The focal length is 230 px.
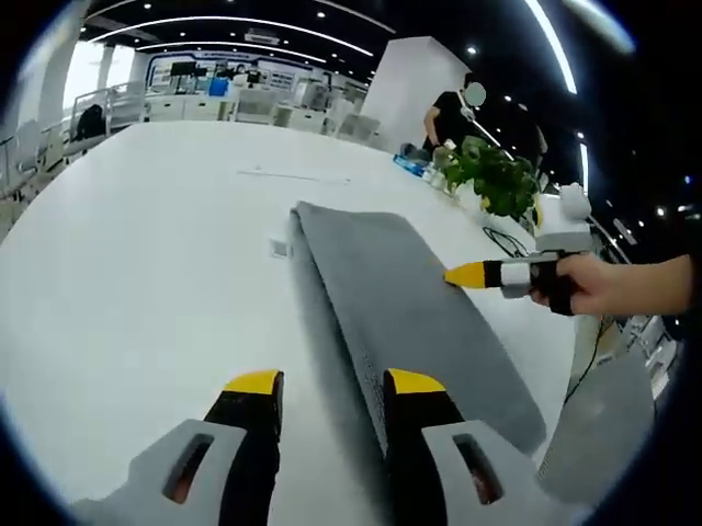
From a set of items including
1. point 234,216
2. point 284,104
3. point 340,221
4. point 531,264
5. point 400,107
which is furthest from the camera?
point 400,107

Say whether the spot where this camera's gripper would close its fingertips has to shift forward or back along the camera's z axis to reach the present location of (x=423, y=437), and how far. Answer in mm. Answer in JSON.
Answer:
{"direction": "back", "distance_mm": 70}

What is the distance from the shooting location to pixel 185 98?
1.52m

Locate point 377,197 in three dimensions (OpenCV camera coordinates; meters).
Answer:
(0.072, -0.143, 0.468)

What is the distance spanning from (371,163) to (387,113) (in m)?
2.87

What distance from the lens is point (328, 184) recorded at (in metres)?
0.43

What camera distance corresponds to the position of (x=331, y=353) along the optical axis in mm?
165

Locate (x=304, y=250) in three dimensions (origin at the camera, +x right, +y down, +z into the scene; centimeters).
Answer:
(-4.2, -1.7, 24.9)

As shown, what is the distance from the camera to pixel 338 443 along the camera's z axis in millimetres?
114

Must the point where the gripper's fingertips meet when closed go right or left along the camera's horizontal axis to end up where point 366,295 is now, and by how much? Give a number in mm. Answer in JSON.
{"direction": "right", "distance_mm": 23}

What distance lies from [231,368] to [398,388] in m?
0.10

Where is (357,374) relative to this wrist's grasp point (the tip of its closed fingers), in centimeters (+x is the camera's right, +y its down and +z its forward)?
(1.2, 2.2, 2.1)

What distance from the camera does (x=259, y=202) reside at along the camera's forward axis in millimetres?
296

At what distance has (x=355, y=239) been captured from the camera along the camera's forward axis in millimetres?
265

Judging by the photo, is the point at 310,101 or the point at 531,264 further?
the point at 310,101

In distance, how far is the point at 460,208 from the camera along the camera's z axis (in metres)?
0.73

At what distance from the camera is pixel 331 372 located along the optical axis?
0.504 feet

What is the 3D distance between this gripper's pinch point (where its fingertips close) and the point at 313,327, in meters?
0.06

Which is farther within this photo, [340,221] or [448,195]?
[448,195]

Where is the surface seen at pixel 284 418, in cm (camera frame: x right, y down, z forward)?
(-3.6, 9.3, 11.7)

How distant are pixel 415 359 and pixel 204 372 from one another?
0.15 m

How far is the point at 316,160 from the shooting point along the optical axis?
0.55 m

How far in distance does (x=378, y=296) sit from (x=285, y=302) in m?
0.08

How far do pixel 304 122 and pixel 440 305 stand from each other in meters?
2.73

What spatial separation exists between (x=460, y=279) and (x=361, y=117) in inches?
114.23

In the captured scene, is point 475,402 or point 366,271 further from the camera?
point 366,271

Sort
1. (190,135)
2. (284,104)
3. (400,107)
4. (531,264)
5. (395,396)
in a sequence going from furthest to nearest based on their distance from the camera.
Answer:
(400,107) > (284,104) > (190,135) > (531,264) > (395,396)
